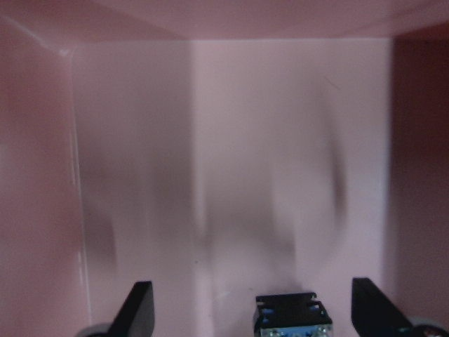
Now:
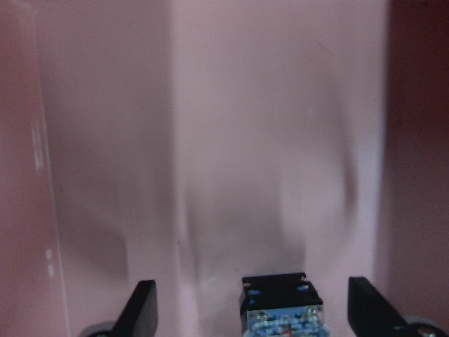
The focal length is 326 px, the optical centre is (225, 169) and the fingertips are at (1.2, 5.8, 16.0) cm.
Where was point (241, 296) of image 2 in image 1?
[255, 314]
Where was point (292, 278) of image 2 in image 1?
[303, 298]
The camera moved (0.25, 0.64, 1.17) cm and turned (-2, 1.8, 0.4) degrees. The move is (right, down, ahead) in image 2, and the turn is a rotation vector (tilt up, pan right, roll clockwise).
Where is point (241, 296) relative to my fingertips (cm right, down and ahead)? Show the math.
Same point in image 1: (255, 314)
Lens distortion: small
Corrected for the turn = (255, 314) rotated by (2, -1.8, -0.4) degrees = (245, 300)
Shift in x = 245 − 241 = 4 px, too small to triangulate
Estimated depth ≈ 13.9 cm
Right of the camera = (x − centre x) × depth / focal length = (241 − 225) × 13.9 / 326 = 0.7 cm
Down from the camera = (y − centre y) × depth / focal length = (296 − 169) × 13.9 / 326 = 5.4 cm
From the fingertips = (right, down, depth) − fingertips = (0.7, 5.4, 13.9) − (1.2, 5.8, 16.0) = (-0.5, -0.4, -2.1) cm
Between the fingers? yes
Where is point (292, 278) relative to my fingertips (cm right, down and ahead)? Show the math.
Same point in image 1: (303, 298)
Lens distortion: small
Corrected for the turn = (303, 298) rotated by (2, -1.8, -0.4) degrees = (292, 284)
Shift in y = 284 − 278 = 6 px, too small to triangulate
Estimated depth ≈ 14.6 cm
Right of the camera = (x − centre x) × depth / focal length = (292 − 225) × 14.6 / 326 = 3.0 cm
Down from the camera = (y − centre y) × depth / focal length = (278 − 169) × 14.6 / 326 = 4.9 cm
From the fingertips = (right, down, depth) − fingertips = (3.0, 4.9, 14.6) − (1.2, 5.8, 16.0) = (1.8, -0.9, -1.4) cm
Between the fingers? maybe
